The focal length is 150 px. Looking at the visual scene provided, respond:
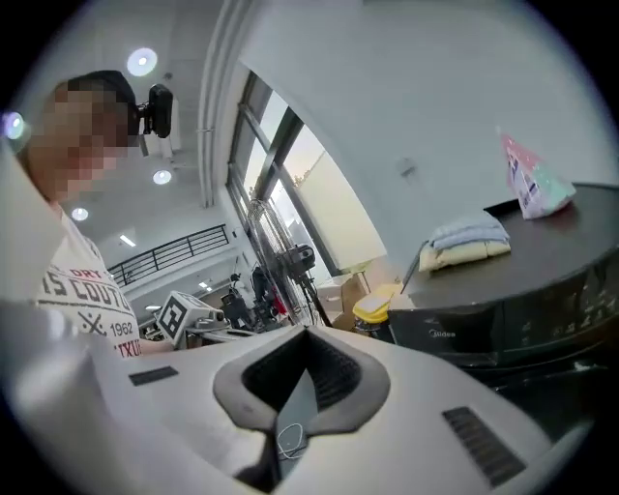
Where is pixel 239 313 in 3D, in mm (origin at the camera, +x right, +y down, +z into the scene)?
(-1338, 1172, 2493)

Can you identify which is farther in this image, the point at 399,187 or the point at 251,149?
the point at 251,149

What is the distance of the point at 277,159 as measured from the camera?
1868mm

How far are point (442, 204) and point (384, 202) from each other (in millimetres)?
338

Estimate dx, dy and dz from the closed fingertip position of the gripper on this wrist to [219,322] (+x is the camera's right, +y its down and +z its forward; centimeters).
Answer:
(-15.0, 6.9, 10.7)

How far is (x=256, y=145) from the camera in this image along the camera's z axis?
2.163 m

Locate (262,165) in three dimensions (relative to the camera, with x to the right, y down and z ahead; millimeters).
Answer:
(-768, -1393, 2103)

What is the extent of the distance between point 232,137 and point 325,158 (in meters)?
3.017

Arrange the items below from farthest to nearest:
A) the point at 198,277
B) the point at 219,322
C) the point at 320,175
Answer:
1. the point at 198,277
2. the point at 320,175
3. the point at 219,322

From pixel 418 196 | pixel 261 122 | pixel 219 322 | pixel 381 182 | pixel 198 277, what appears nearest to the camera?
pixel 219 322

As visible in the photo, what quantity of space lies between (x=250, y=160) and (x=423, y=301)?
327.7 centimetres

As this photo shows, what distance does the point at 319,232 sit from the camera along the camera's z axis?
1890mm

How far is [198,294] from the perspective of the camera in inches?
148.96

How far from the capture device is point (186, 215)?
3.632 metres

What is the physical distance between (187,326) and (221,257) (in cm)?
460.5

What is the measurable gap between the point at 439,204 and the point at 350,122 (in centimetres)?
75.4

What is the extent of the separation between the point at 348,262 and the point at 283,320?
6.208 feet

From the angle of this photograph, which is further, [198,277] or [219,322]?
[198,277]

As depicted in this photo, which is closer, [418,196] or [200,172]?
[418,196]

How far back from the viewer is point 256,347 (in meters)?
0.070

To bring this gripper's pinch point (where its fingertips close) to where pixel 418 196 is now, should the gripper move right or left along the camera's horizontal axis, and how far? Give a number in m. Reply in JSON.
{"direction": "right", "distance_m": 0.605}

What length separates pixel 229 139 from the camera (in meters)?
2.771

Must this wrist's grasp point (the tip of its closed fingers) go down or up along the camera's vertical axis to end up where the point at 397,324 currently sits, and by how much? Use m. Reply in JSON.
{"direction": "down", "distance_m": 0.087}

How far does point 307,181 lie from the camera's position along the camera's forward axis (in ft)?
5.706

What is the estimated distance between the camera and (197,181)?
371.3cm

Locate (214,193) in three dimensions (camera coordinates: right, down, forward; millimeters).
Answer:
(-3107, -1884, 4065)

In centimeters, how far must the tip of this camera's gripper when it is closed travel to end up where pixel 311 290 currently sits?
71.8
